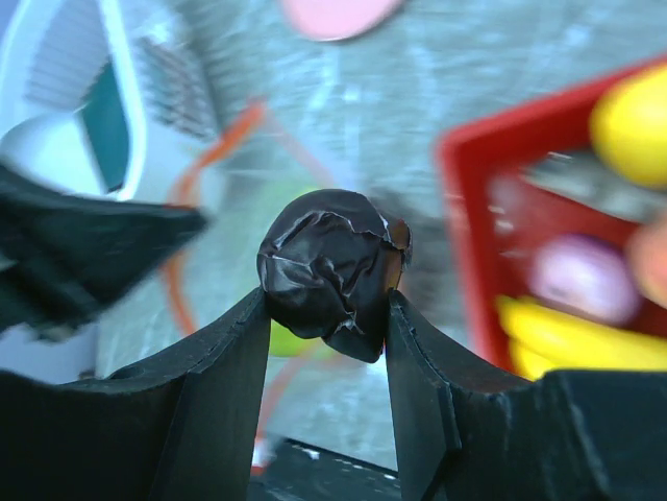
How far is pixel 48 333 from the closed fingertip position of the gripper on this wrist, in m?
0.159

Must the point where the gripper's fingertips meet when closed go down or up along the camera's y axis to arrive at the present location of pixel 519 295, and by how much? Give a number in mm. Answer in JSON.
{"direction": "down", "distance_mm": 25}

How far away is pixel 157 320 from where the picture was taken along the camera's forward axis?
642 mm

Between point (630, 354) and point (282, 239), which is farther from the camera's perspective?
point (630, 354)

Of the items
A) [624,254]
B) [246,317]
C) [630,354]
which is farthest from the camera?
[624,254]

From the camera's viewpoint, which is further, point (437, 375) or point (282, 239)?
point (282, 239)

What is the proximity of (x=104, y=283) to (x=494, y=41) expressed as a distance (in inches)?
15.91

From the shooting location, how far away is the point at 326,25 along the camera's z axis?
0.501m

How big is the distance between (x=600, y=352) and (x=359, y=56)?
39.4 cm

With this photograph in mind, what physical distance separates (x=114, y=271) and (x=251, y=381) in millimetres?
157

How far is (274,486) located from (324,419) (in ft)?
0.385

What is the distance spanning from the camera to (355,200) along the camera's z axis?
0.139 metres

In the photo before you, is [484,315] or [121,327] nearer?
[484,315]

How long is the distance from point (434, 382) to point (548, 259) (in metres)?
0.291

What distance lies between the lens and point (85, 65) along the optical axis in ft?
2.225

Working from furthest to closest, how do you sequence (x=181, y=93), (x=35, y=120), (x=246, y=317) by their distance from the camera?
(x=35, y=120), (x=181, y=93), (x=246, y=317)

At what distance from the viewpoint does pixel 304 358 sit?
49.8 centimetres

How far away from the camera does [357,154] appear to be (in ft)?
1.561

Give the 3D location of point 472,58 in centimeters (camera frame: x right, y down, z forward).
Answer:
(13.3, -19.3, 41.4)

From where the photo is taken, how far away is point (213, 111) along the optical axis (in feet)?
1.957

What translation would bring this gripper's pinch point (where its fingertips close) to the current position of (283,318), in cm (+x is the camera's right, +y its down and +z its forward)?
(-1.4, 0.5, -1.4)

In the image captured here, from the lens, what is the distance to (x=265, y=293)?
13.7cm

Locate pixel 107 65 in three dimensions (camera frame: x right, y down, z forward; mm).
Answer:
(-321, -252, 557)

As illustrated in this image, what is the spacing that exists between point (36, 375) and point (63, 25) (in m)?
0.564

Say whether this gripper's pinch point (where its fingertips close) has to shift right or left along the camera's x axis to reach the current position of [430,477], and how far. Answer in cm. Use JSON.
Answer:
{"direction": "right", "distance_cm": 2.1}

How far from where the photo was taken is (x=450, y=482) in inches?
2.53

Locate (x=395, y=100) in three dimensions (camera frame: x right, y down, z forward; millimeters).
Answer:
(60, -165, 456)
